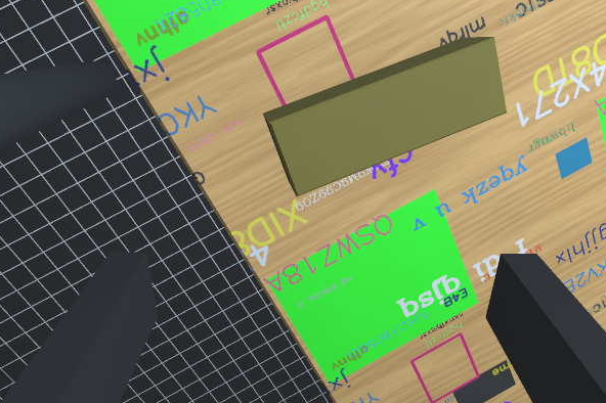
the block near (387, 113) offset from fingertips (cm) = 3.5 to the right; 1.3 up; 10.5 forward
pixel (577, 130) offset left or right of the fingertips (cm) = 16.6 to the right
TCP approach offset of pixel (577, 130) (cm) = 15.7
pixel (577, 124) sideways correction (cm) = 16.5 to the right
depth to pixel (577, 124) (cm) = 24.7
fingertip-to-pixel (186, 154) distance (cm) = 12.8
